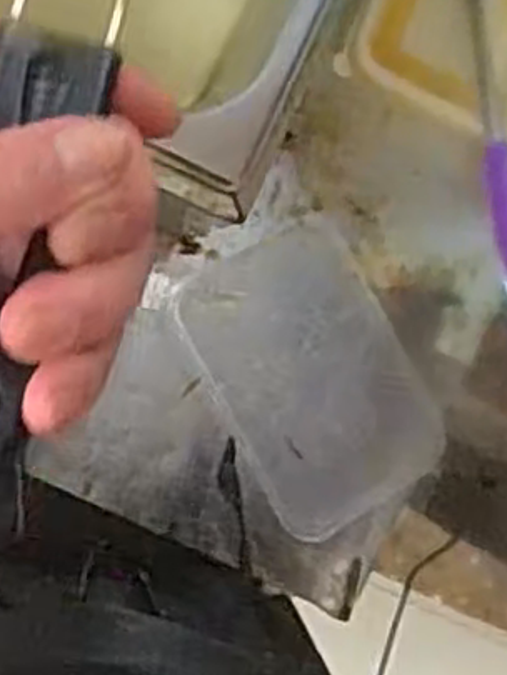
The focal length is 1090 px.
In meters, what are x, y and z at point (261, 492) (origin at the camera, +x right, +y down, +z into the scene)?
(0.004, 0.087, 0.619)

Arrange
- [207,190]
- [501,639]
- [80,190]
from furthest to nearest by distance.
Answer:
[501,639], [207,190], [80,190]

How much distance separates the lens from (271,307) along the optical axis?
0.624 m

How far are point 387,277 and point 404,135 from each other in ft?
0.272

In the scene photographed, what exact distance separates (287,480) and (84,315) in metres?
0.376

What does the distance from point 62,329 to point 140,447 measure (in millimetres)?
357

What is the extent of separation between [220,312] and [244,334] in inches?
0.72

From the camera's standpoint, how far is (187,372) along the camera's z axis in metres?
0.613

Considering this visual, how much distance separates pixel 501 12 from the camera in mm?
660

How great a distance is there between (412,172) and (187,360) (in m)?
0.171

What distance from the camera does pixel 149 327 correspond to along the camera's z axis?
0.609 m

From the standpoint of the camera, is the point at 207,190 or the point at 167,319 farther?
the point at 167,319

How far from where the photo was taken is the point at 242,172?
46.2 centimetres

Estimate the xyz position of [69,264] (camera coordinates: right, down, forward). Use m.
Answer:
(-0.044, -0.017, 0.257)

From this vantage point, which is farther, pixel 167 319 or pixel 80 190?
pixel 167 319

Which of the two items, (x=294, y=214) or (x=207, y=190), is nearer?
(x=207, y=190)

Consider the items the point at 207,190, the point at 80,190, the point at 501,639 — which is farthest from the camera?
the point at 501,639

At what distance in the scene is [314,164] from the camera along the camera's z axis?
62.8cm

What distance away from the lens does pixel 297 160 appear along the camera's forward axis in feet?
2.050

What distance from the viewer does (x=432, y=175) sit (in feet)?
2.098

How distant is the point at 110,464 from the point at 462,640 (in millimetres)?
1020

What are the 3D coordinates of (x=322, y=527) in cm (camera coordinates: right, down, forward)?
(3.9, 10.7, 62.9)

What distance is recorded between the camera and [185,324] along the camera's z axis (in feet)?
2.010
